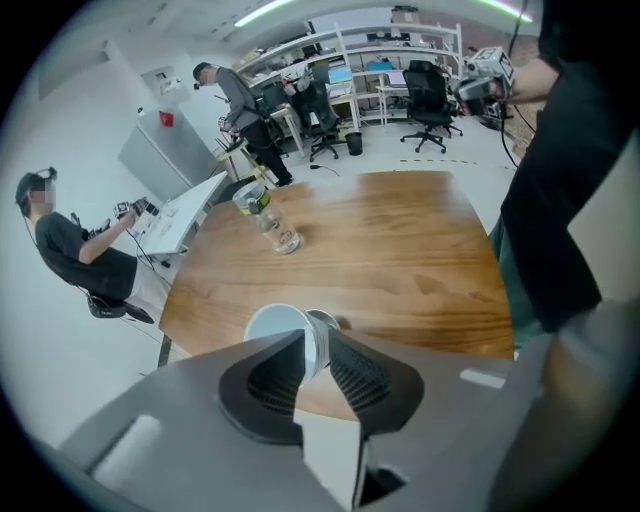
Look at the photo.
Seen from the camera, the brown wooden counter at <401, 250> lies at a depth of 29.4 cm.
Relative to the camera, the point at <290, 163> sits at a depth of 220.3 cm.
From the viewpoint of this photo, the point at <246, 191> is 22.8 cm away.
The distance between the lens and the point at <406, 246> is 29.5 cm.
